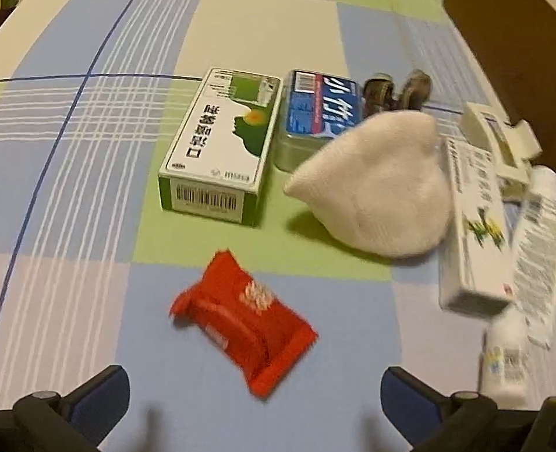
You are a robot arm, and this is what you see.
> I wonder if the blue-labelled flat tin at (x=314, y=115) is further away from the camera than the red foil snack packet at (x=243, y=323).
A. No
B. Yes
B
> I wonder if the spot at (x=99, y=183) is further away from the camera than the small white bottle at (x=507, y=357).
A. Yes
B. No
A
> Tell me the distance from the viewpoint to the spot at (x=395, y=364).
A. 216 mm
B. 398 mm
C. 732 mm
A
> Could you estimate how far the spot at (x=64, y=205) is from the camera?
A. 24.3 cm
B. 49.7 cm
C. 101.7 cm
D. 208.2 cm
A
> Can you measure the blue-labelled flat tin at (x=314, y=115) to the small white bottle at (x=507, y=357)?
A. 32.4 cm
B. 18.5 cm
B
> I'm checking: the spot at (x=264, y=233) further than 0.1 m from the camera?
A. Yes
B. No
A
